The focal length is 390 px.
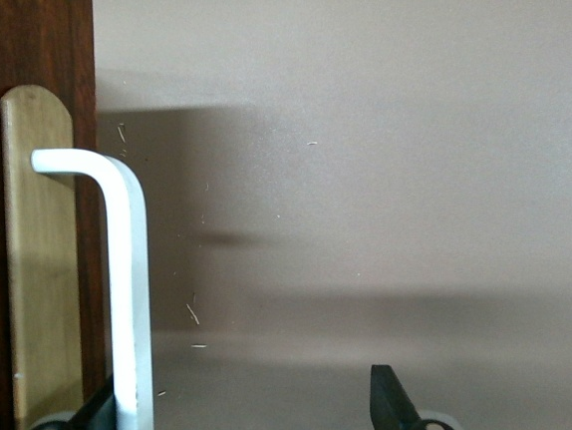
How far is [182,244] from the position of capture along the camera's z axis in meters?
0.28

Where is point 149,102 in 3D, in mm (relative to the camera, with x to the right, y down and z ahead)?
(-99, -82, 281)

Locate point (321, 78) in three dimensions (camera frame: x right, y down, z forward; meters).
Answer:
(0.024, -0.094, 0.269)

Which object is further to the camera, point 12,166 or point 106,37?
point 106,37

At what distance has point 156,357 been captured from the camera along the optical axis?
0.928 feet

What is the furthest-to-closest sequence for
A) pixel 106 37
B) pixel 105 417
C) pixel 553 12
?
pixel 106 37 > pixel 553 12 > pixel 105 417

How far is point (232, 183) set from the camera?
0.28m

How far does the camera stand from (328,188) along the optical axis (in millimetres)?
270

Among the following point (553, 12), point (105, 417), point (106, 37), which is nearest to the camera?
point (105, 417)

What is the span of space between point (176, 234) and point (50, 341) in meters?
0.15

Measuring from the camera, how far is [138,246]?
0.398ft

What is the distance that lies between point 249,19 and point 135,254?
215mm

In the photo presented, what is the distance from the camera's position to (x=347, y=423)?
27.1 cm

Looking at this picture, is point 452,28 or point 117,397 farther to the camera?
point 452,28

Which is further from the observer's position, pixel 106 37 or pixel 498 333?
pixel 106 37

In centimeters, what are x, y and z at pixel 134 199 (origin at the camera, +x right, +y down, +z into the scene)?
(-4.8, -0.5, 12.1)

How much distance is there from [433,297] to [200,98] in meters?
0.21

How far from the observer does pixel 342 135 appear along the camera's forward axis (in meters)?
0.27

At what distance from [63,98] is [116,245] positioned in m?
0.07

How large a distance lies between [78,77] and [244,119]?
5.20 inches

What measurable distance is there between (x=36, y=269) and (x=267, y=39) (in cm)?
21.4

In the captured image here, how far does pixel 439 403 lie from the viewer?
264 mm

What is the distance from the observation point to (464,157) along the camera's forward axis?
0.855 ft
